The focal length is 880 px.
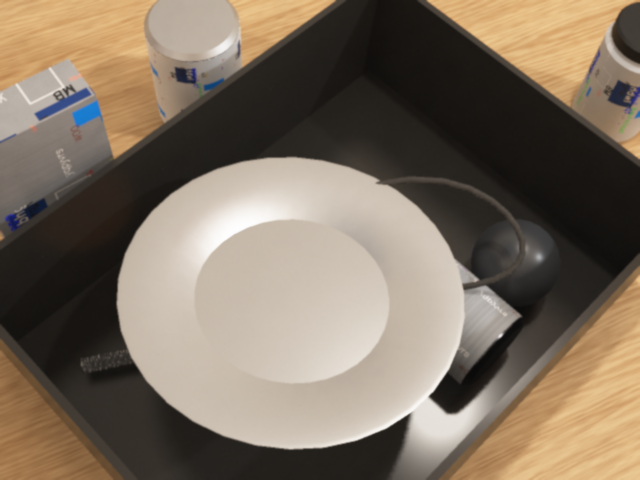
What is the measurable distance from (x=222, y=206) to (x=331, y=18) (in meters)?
0.18

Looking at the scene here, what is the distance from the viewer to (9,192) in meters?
0.58

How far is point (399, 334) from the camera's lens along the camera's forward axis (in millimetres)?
574

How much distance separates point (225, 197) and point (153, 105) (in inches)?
7.43

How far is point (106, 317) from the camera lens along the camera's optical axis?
67.2 centimetres

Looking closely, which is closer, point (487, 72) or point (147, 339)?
point (147, 339)

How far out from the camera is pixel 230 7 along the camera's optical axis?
0.69 meters

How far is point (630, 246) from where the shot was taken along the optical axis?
68.2cm

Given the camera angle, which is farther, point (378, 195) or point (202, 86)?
point (202, 86)

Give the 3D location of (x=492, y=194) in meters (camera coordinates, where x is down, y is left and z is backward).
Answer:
(-0.038, -0.145, -0.742)

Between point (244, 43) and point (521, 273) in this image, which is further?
point (244, 43)

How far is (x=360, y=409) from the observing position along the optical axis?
1.753 ft

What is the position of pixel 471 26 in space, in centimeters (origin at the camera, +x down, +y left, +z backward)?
(-20.2, -14.3, -83.5)

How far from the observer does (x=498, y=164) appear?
0.74 metres

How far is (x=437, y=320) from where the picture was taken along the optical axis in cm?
57.7

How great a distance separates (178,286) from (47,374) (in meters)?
0.14

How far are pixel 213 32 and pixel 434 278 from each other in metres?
0.26
